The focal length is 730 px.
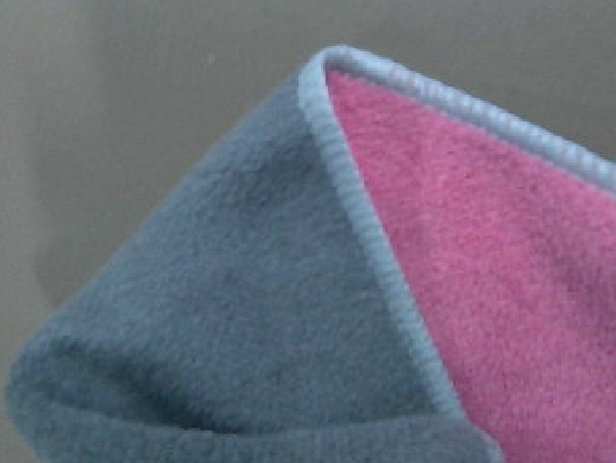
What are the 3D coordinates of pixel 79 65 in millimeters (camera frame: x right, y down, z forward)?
(-52, -38, 169)

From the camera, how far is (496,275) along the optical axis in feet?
0.492

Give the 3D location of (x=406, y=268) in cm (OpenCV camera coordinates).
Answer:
(2.0, 0.8, 15.2)

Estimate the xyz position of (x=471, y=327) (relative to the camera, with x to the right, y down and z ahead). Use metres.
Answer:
(0.034, 0.020, 0.152)

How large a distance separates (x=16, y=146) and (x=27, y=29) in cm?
2.8

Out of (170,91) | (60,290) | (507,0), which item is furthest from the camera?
(60,290)

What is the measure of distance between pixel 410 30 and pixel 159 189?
0.226 ft

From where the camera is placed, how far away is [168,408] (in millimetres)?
160

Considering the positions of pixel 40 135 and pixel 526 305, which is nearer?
pixel 526 305

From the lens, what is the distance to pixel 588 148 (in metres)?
0.152

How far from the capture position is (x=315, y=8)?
6.08 inches

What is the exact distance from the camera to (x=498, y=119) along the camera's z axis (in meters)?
0.148

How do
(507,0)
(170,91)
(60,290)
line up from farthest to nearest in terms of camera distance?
(60,290)
(170,91)
(507,0)

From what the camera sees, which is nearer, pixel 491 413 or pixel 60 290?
pixel 491 413

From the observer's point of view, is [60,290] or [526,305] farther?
[60,290]

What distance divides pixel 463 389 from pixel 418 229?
34mm

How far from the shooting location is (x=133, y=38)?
16.5 centimetres

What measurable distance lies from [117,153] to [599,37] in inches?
4.33

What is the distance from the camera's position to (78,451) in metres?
0.161

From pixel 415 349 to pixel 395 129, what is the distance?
4.6 centimetres

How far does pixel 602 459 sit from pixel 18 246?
0.144 metres

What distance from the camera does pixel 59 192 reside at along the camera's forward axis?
180 mm

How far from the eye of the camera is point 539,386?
15.2cm
